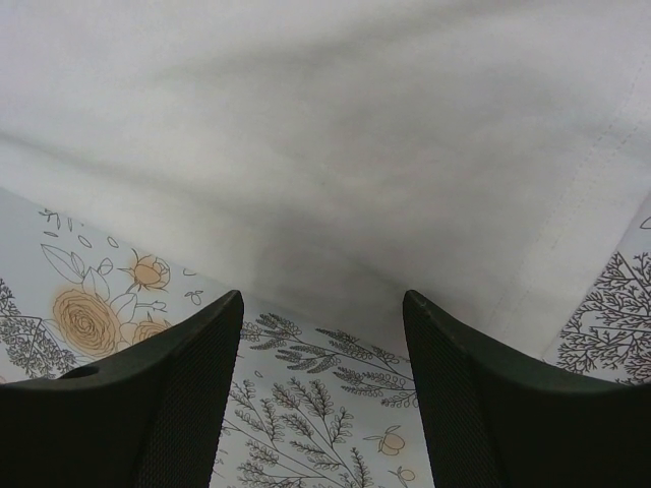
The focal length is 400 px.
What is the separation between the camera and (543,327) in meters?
0.144

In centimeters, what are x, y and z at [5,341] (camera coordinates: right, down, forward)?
(-18.1, 5.2, 22.3)

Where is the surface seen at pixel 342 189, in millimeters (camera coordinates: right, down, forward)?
(6, -21, 144)

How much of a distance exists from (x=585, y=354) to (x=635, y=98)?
8.7 centimetres

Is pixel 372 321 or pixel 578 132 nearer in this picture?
pixel 578 132

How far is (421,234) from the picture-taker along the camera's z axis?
142 millimetres

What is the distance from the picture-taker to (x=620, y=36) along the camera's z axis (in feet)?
0.357

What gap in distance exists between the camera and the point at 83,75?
15.2cm

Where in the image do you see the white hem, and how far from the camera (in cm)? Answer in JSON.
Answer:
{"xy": [306, 122], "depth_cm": 13.8}

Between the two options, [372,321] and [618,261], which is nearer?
[618,261]

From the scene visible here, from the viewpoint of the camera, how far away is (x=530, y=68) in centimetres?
11.7

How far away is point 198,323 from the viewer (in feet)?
0.355

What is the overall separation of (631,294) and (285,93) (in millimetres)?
135

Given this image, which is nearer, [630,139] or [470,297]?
[630,139]

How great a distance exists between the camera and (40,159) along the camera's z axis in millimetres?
172

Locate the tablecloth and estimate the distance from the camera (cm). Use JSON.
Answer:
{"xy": [306, 417], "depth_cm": 18.8}

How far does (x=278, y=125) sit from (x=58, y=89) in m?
0.093

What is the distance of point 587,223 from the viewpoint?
128 millimetres

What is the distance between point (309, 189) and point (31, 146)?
126 millimetres
